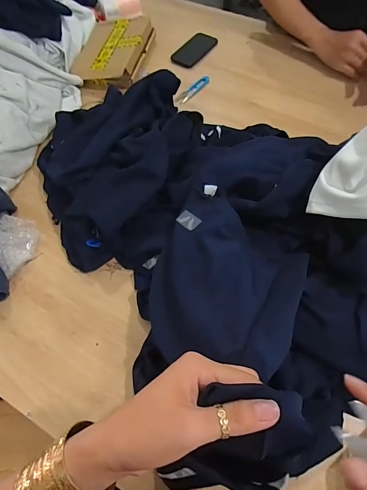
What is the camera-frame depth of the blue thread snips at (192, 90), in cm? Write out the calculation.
Opposite edges: (175, 103), (209, 78)
Physical span across the line of sight ≈ 11.5 cm
Span in the image = sqrt((209 - 175)^2 + (103 - 78)^2) = 42 px
Focal length ≈ 320 px
Distance from the camera = focal length * physical span / span in the image = 320 * 11.5 / 42 = 87.6 cm
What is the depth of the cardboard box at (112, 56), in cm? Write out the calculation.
Opposite edges: (140, 15), (97, 87)
Physical span across the line of sight ≈ 24.1 cm
Span in the image = sqrt((140 - 97)^2 + (87 - 15)^2) = 84 px
Distance from the camera = focal length * physical span / span in the image = 320 * 24.1 / 84 = 91.8 cm
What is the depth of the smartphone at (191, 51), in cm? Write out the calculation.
Opposite edges: (177, 65), (211, 36)
Physical span across the line of sight ≈ 13.1 cm
Span in the image = sqrt((211 - 177)^2 + (65 - 36)^2) = 45 px
Distance from the camera = focal length * physical span / span in the image = 320 * 13.1 / 45 = 93.2 cm
